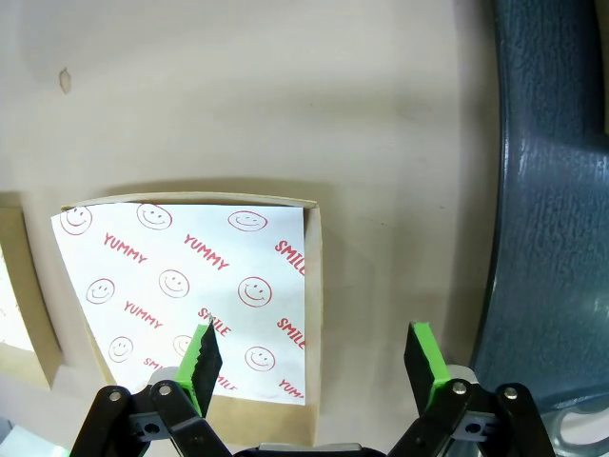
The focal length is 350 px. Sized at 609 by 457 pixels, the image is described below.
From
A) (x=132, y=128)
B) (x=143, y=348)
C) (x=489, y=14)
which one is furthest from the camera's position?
(x=143, y=348)

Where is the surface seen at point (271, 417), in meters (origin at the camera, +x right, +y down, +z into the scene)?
(-0.023, 0.111, 0.191)

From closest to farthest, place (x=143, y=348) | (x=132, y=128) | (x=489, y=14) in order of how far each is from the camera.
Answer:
(x=489, y=14), (x=132, y=128), (x=143, y=348)

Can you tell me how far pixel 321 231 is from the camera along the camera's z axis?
164 millimetres

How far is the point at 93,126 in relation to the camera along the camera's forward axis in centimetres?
15.8

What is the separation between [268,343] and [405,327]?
7.5 cm

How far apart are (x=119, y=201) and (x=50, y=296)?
0.413ft

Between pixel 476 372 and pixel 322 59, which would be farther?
pixel 476 372

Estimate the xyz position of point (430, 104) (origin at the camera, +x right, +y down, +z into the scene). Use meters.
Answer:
(0.055, -0.059, 0.141)

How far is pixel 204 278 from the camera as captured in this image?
173mm

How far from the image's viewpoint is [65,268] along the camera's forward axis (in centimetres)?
18.9

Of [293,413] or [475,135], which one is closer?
[475,135]

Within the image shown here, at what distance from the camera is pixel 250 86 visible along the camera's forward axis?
146 millimetres

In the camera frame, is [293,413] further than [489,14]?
Yes

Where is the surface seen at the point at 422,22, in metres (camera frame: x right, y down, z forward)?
(0.052, -0.097, 0.130)

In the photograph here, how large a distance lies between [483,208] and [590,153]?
2.75 inches

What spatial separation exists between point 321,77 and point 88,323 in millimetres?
177

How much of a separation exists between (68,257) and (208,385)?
0.101 meters

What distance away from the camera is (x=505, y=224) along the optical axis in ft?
0.486

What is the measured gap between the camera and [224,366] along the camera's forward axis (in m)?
0.191

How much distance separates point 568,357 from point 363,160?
0.180m

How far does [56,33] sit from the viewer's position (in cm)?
14.2

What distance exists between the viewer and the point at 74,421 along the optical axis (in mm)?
240
